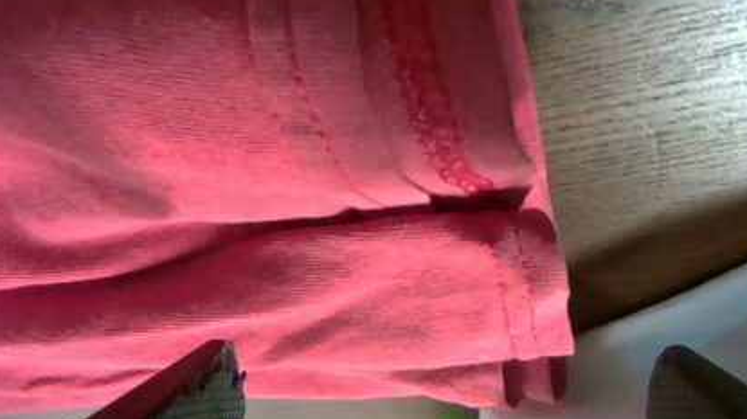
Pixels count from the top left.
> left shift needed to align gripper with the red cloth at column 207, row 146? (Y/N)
Y
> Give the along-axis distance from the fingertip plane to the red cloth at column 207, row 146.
About 10 millimeters, forward only.
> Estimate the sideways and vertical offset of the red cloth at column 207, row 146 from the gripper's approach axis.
It's 36 millimeters left and 36 millimeters up.
